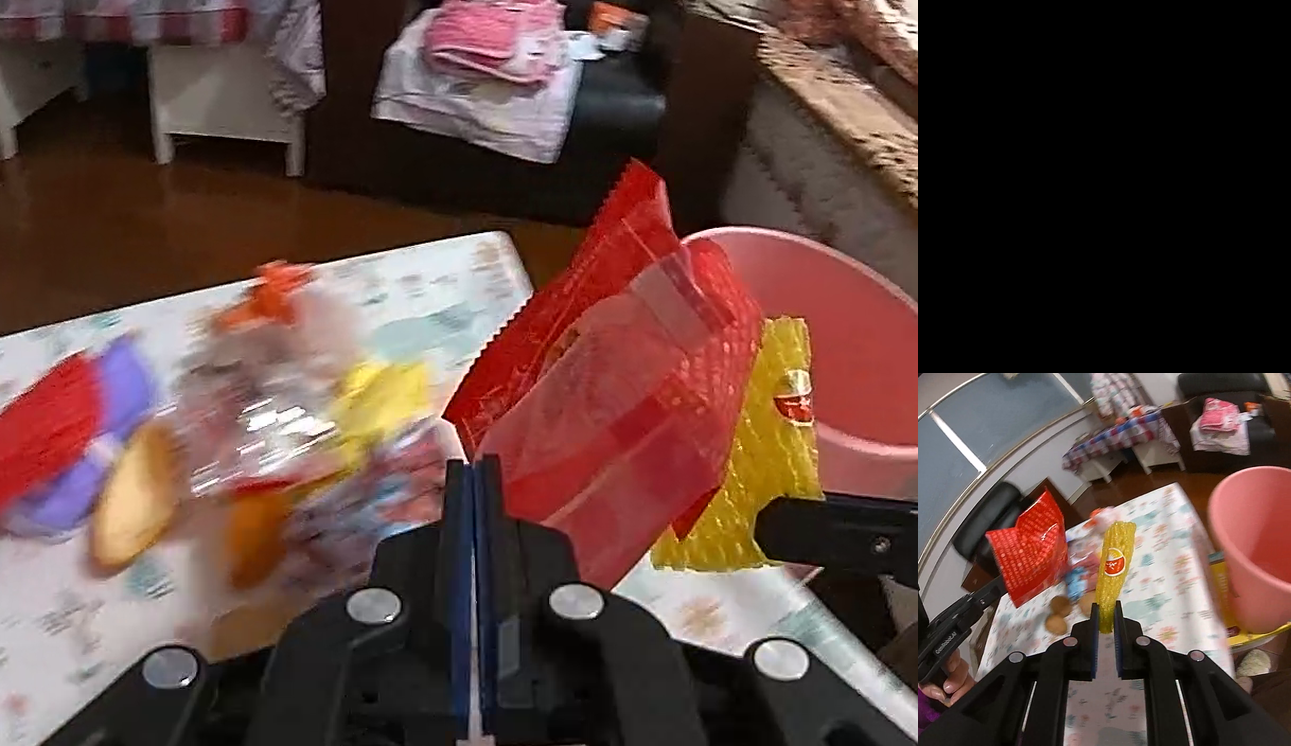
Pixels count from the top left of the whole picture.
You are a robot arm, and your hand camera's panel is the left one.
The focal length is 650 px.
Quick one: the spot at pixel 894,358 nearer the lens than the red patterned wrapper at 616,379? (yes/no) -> No.
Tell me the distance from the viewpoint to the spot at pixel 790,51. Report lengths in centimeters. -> 120.4 cm.
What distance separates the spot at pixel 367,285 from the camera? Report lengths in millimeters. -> 379 mm.
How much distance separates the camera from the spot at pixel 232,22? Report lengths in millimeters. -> 1188 mm.
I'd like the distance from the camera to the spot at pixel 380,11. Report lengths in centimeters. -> 113.8 cm.
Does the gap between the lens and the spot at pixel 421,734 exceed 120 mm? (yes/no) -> No.
